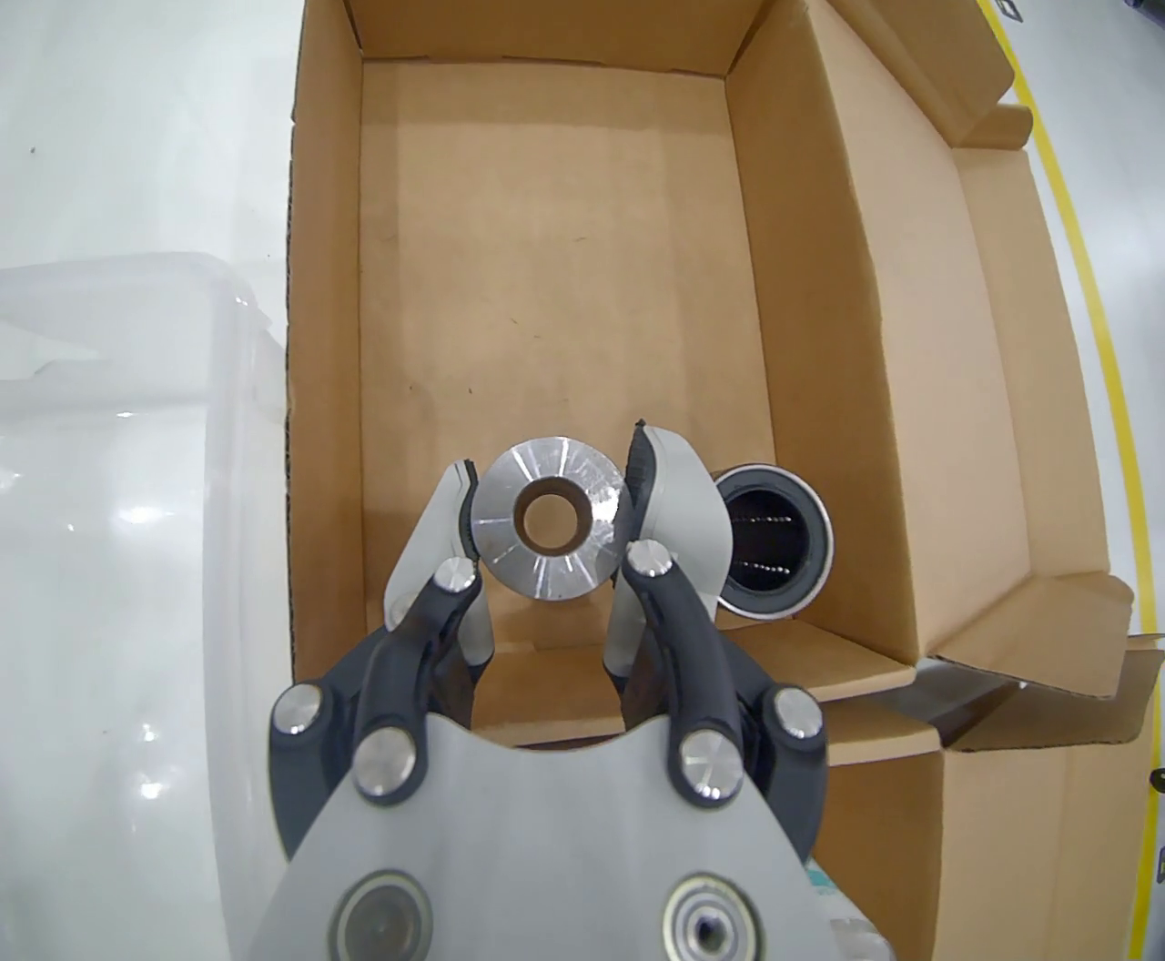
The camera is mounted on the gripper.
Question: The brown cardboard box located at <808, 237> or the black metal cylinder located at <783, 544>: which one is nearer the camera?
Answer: black metal cylinder

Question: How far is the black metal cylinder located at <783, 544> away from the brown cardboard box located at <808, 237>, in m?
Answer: 0.142

